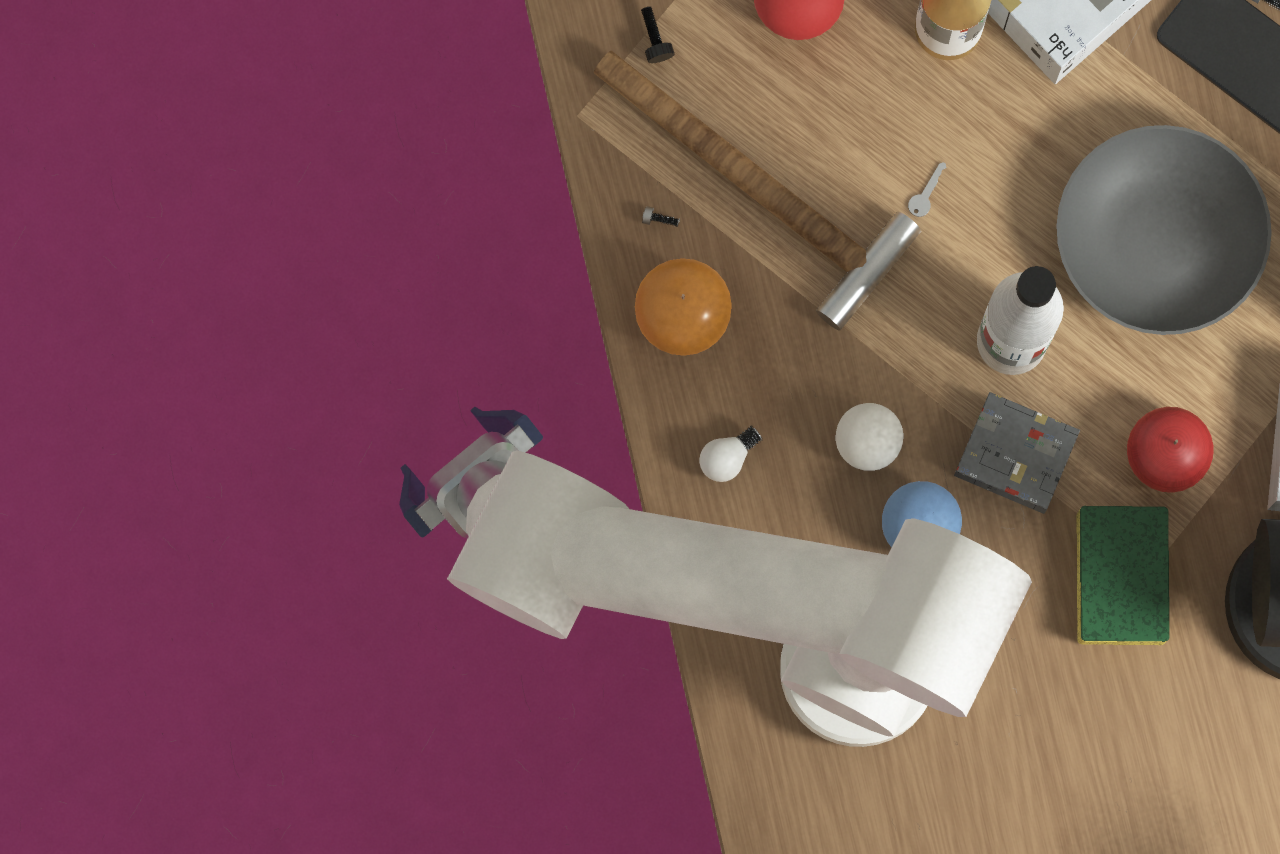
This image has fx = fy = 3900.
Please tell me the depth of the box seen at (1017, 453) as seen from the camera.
In camera coordinates, the box seen at (1017, 453) has a depth of 3.26 metres.
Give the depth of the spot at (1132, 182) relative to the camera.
The spot at (1132, 182) is at a depth of 3.32 metres.
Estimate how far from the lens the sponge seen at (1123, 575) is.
The distance between the camera and the sponge seen at (1123, 575) comes out to 3.24 metres.
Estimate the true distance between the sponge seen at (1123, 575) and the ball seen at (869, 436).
The ball seen at (869, 436) lies at a distance from the sponge seen at (1123, 575) of about 0.24 metres.
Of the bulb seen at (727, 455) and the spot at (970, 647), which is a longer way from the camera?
Between the bulb seen at (727, 455) and the spot at (970, 647), the greater distance from the camera belongs to the bulb seen at (727, 455).
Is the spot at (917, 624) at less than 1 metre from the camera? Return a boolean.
False
